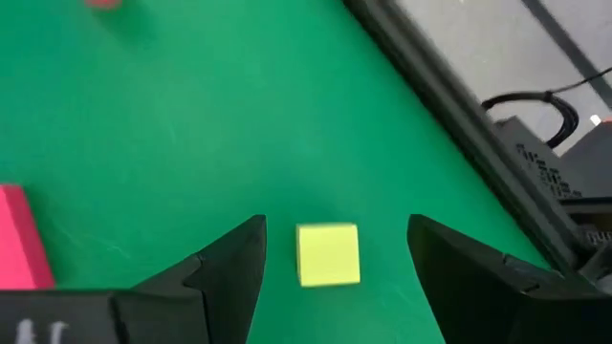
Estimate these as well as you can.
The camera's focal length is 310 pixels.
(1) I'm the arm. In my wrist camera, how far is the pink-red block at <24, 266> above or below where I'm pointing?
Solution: down 4.4 cm
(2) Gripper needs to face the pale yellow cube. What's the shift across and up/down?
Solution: left 0.1 cm, down 3.1 cm
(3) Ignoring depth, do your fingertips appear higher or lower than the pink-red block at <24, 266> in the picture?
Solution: higher
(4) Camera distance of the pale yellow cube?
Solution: 15.5 cm
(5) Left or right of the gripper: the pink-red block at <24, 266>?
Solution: left
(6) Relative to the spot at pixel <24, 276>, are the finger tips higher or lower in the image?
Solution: higher
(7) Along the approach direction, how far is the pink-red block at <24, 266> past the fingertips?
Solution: 3.5 cm
